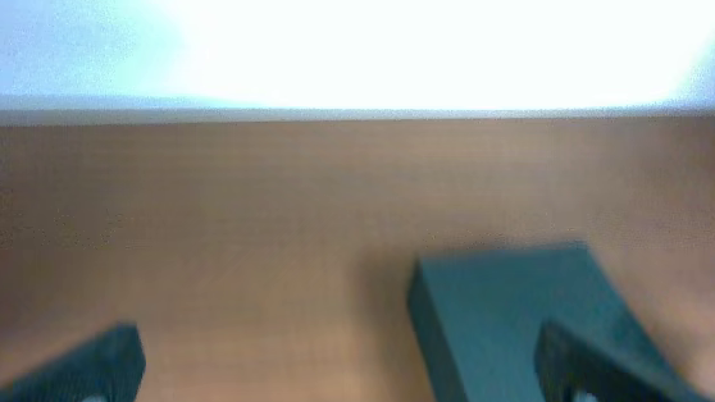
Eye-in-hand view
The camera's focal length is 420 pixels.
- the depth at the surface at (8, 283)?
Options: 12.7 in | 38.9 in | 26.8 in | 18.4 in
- 18.4 in
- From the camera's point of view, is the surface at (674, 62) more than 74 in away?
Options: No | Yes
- No
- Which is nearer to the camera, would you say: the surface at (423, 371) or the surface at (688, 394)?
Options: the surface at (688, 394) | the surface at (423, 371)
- the surface at (688, 394)
